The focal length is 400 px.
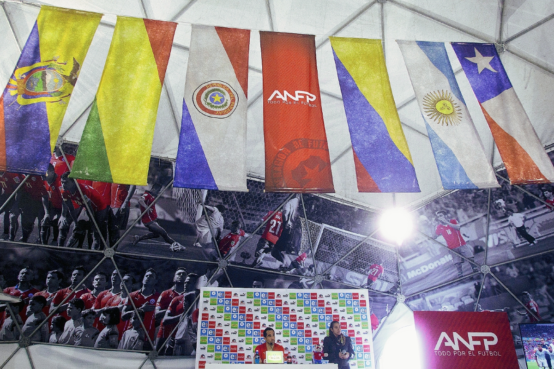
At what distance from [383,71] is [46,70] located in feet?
17.8

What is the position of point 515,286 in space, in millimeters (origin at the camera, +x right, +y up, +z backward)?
(5652, -2414, -9500)

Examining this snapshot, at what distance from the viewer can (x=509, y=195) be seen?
9742 mm

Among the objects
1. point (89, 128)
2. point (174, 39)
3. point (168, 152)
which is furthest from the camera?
point (168, 152)

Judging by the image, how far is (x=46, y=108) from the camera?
580cm

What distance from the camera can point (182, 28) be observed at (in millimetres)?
8320

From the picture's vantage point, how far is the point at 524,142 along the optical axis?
677cm

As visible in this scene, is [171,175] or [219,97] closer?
[219,97]

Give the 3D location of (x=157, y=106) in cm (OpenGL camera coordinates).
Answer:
(-183, 118, -612)

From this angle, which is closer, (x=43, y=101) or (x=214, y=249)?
(x=43, y=101)

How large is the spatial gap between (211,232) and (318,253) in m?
2.92

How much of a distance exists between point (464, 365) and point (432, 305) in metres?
5.76

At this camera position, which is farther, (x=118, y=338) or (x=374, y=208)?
(x=374, y=208)

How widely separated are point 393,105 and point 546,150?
470 cm

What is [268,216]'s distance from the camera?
34.7 ft

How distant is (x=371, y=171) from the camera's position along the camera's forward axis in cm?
603

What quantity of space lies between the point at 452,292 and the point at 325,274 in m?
3.23

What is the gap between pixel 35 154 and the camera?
213 inches

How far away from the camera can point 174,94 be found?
916 cm

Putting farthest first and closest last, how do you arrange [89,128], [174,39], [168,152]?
[168,152] > [174,39] > [89,128]

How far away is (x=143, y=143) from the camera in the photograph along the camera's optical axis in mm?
5816

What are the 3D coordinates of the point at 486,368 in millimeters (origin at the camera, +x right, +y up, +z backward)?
(2611, -2291, -5008)

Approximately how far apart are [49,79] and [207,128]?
8.07ft
